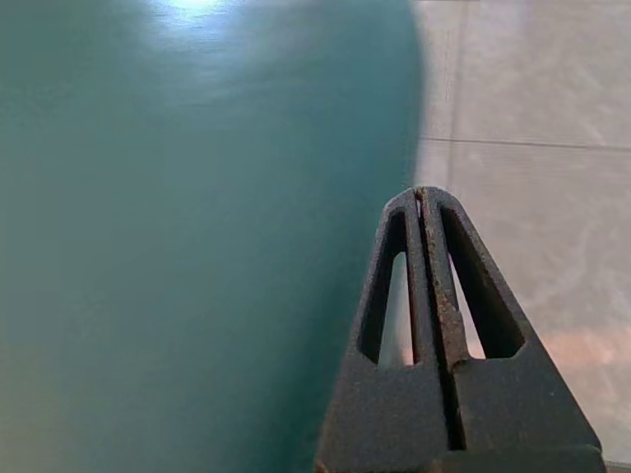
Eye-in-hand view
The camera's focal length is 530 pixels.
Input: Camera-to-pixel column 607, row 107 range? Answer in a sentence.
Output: That's 103.9 centimetres.
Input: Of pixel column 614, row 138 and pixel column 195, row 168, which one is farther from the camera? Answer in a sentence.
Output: It would be pixel column 614, row 138.
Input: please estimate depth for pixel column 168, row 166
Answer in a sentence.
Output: It's roughly 20.2 centimetres from the lens.
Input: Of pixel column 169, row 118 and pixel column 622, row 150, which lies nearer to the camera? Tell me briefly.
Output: Pixel column 169, row 118, by the look of it.
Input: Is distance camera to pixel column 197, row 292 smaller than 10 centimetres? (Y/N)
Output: N
